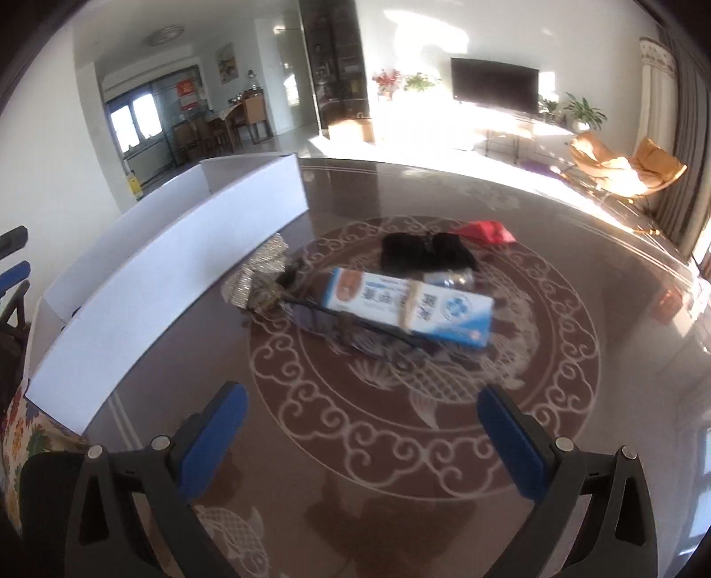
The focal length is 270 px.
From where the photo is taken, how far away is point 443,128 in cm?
229.2

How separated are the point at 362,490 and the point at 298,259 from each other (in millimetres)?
249

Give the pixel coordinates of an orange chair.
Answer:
(622, 167)

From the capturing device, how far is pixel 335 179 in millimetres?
477

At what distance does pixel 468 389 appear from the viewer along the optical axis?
0.181 m

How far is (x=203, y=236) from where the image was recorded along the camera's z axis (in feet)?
0.884

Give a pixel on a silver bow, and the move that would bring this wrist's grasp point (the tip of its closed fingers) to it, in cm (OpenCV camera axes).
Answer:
(260, 274), offset (-9.0, -6.5, 10.6)

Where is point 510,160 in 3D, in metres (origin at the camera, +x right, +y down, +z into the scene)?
(1.400, -1.335, 1.984)

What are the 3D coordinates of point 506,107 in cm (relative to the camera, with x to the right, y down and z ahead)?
(144.2, -192.9, 185.7)

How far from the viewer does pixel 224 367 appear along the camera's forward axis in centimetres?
21.8

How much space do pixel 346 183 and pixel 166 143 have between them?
532.9cm

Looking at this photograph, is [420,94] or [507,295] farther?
[420,94]

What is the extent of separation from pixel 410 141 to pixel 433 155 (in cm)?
53.6

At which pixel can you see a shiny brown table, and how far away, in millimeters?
(378, 445), 162 millimeters

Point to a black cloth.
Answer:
[422,254]

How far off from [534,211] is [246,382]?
0.438 metres

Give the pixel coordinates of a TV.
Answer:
(494, 86)

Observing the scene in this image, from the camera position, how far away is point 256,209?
31.9 cm

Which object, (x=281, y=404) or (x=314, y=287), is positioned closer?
(x=281, y=404)

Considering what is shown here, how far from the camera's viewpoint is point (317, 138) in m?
3.112

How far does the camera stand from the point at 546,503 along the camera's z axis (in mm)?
40

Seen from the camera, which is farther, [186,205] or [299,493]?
[186,205]
